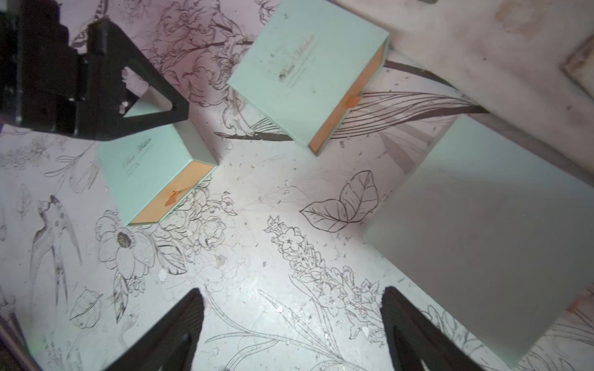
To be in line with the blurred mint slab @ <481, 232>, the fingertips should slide 4.1 inches to the right.
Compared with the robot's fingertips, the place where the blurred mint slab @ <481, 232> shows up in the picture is higher.
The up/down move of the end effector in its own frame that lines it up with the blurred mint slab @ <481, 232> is 0.5 inches up.
